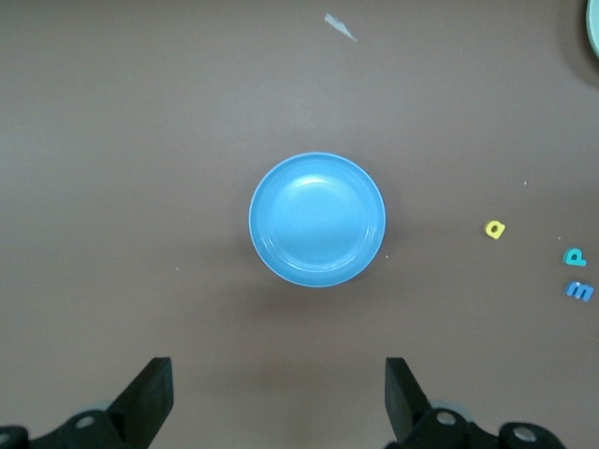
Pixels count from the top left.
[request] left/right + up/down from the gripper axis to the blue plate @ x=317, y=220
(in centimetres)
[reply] 3.3 cm right, 4.1 cm up
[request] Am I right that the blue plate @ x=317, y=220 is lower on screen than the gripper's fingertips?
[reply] no
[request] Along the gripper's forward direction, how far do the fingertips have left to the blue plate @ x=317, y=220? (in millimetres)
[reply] 387 mm
